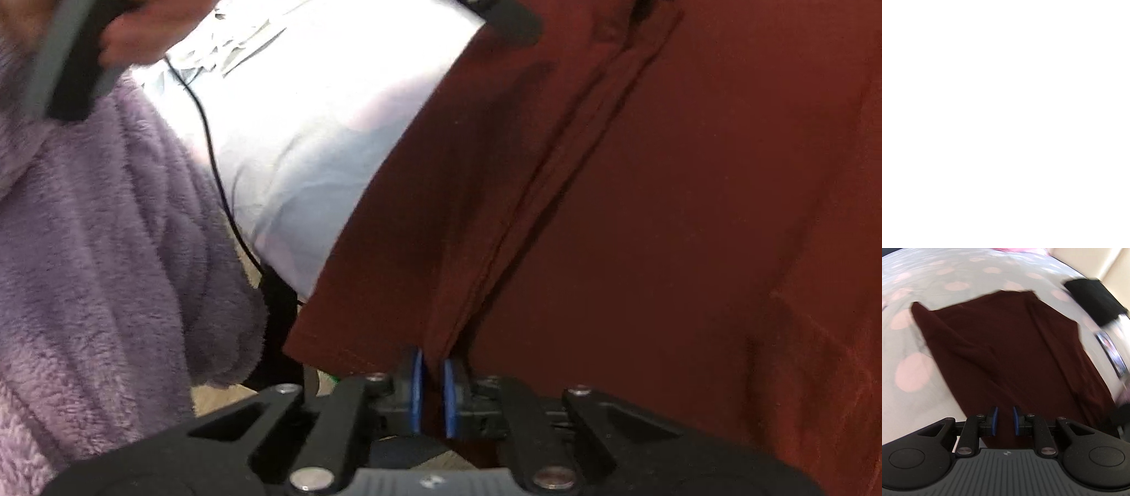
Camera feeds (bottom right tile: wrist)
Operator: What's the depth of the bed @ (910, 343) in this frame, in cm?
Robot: 22 centimeters
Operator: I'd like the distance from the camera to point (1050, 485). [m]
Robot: 0.04 meters
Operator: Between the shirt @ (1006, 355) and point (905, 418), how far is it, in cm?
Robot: 19 centimeters
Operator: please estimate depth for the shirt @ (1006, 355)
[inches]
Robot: 10 inches
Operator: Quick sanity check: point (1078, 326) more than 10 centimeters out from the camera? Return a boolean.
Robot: true
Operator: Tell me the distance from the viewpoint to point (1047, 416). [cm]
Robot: 20 centimeters
